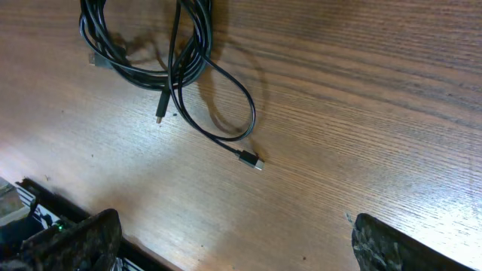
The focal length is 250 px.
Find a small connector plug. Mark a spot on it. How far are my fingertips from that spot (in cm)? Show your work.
Where the fingertips would meet: at (238, 224), depth ≈ 9.5 cm
Small connector plug: at (248, 158), depth ≈ 22.1 cm
Forward = object depth − fingertip depth = 22.1 − 9.5 = 12.6 cm
Right of the fingertips ≈ 0.9 cm
Down from the fingertips ≈ -1.3 cm
Distance = √(forward² + right² + down²) = √(12.6² + 0.9² + (-1.3)²) = 12.7 cm
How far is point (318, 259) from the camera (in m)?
0.233
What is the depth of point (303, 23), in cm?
16.9
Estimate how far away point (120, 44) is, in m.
0.259
